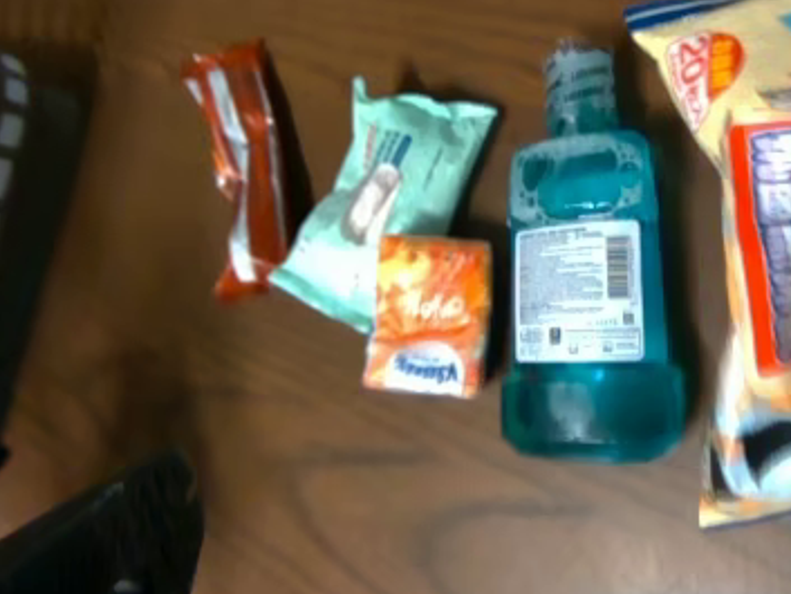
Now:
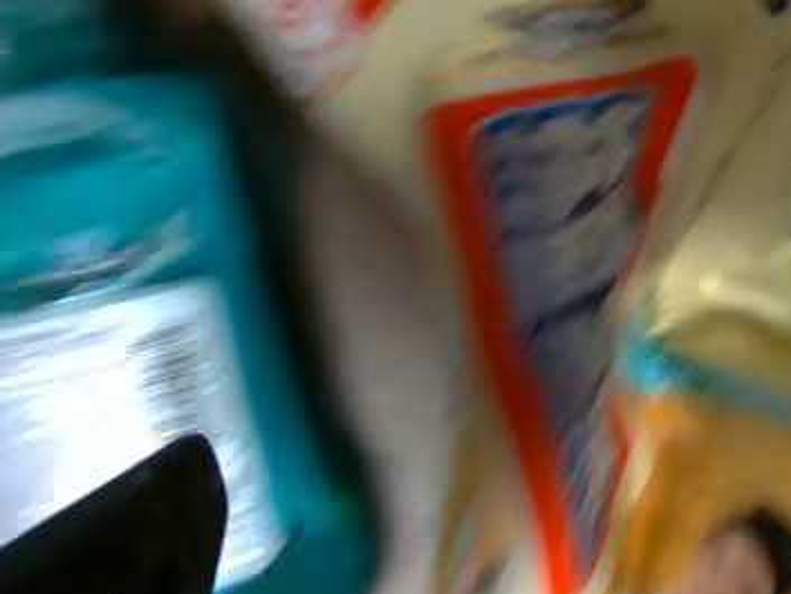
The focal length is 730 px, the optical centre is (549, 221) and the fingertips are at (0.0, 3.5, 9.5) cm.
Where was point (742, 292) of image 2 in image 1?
out of view
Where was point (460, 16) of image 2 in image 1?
[749, 94]
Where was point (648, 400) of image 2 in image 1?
out of view
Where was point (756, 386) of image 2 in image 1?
out of view
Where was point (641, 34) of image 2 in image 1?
out of view
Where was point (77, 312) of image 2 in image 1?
[588, 222]
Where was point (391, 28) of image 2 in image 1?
[723, 99]
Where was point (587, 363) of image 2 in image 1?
[788, 249]
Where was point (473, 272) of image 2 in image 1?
[740, 196]
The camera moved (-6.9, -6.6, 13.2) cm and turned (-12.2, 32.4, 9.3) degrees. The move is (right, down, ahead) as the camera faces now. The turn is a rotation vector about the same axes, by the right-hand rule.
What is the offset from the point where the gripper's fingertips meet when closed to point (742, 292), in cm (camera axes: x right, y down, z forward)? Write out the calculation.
In image 1: out of view, so can't triangulate
Depth by eye ≈ 16.4 cm
Right of the camera = (x - centre x) * depth / focal length = (742 - 549) * 16.4 / 730 = 4.3 cm
Down from the camera = (y - centre y) * depth / focal length = (292 - 221) * 16.4 / 730 = 1.6 cm
Offset = (right, down, depth) - fingertips = (4.3, 1.6, 16.4) - (0.0, 3.5, 9.5) = (4.3, -1.9, 6.9) cm
Is that point where the fingertips would close? no
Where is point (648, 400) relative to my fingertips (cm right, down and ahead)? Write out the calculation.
In image 1: out of view, so can't triangulate
Depth by eye ≈ 15.0 cm
Right of the camera = (x - centre x) * depth / focal length = (648 - 549) * 15.0 / 730 = 2.0 cm
Down from the camera = (y - centre y) * depth / focal length = (400 - 221) * 15.0 / 730 = 3.7 cm
Offset = (right, down, depth) - fingertips = (2.0, 3.7, 15.0) - (0.0, 3.5, 9.5) = (2.0, 0.2, 5.5) cm
Is that point where the fingertips would close? no
